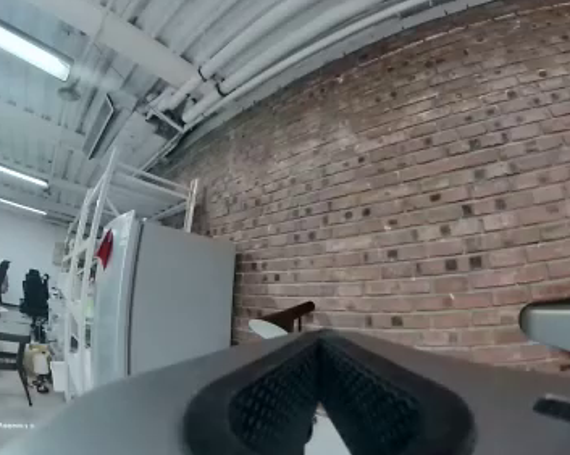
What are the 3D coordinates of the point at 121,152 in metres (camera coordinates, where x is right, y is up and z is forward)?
(-1.697, 0.752, 2.250)

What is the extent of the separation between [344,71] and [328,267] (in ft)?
3.42

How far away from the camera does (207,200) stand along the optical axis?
1.68m

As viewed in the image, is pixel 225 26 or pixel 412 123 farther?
pixel 225 26

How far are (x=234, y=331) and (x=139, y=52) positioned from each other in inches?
74.65

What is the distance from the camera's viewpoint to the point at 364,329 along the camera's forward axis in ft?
2.69

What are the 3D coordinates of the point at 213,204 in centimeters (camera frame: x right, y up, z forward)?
(-47.9, 15.5, 162.1)

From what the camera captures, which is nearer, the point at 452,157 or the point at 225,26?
the point at 452,157

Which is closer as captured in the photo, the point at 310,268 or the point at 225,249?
the point at 310,268

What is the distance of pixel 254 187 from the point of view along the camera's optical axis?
138.5cm

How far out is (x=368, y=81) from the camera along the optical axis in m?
1.04

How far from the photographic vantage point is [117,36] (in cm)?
120.6

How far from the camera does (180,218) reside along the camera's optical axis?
1914mm

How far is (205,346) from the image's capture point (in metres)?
1.04

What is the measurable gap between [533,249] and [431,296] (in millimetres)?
357

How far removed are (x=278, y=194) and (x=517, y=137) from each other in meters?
1.07

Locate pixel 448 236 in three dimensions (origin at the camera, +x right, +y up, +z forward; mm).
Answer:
(538, -34, 703)

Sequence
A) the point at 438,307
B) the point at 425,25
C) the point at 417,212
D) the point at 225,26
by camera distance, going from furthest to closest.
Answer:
the point at 225,26 > the point at 425,25 > the point at 417,212 > the point at 438,307

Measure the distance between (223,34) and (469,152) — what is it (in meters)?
1.67

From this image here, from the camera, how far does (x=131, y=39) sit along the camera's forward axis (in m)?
1.27

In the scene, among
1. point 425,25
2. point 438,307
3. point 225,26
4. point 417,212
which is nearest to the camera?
point 438,307

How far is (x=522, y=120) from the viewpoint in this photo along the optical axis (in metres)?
0.58

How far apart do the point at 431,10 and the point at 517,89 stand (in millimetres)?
667
